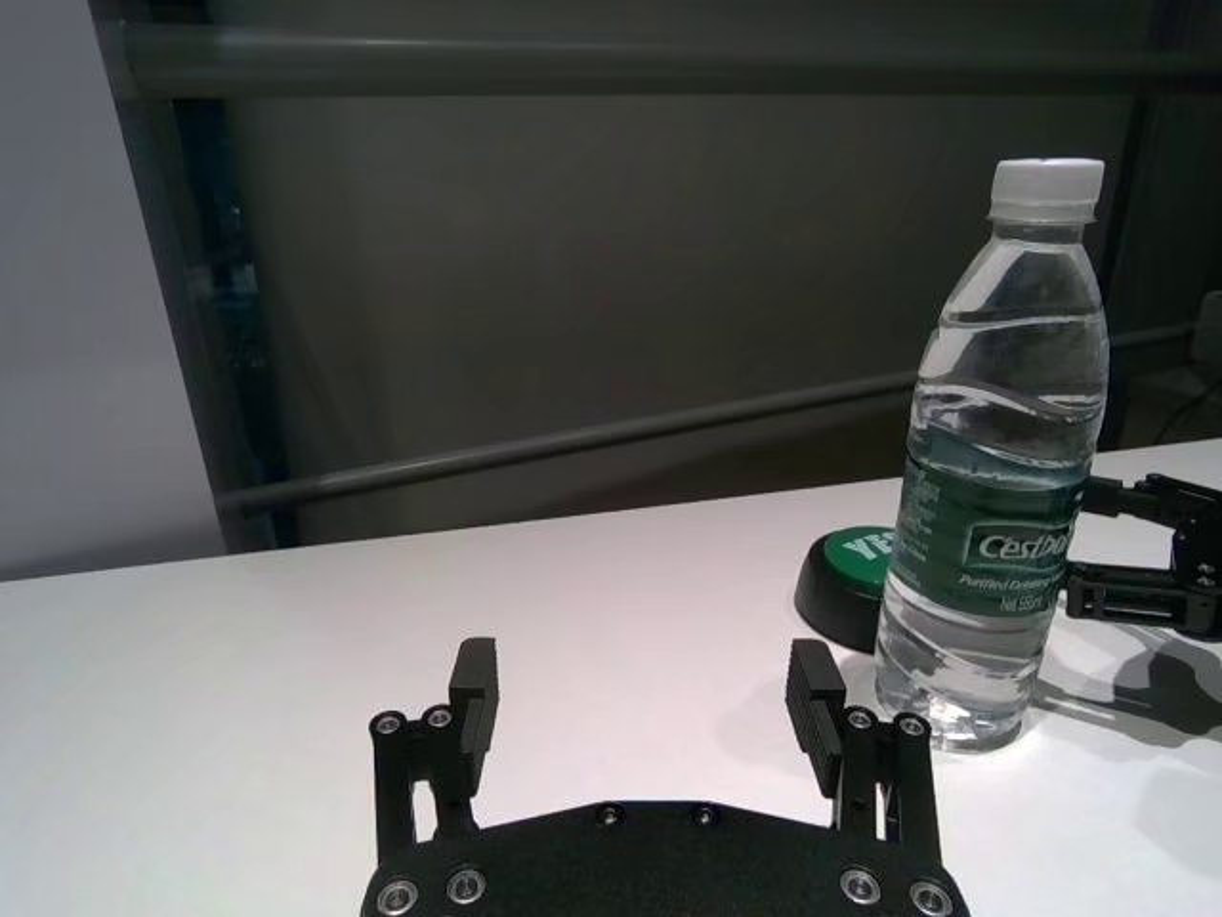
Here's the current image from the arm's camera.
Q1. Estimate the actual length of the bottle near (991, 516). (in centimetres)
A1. 23.7 cm

